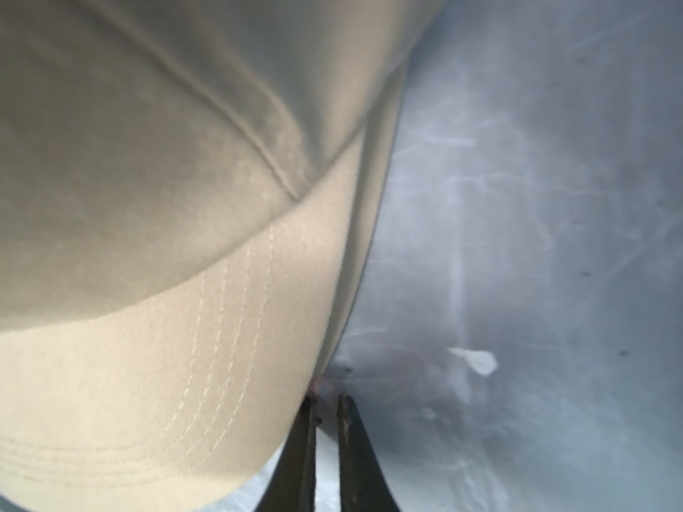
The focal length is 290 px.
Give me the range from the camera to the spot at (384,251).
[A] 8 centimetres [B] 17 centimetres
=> A
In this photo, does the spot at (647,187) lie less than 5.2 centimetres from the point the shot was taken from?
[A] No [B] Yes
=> A
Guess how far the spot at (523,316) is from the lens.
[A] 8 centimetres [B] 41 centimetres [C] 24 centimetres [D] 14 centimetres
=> A
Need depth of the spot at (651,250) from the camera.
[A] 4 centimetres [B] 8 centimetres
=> B
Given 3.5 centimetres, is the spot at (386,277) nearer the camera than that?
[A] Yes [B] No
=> B
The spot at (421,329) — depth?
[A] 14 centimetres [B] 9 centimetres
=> B
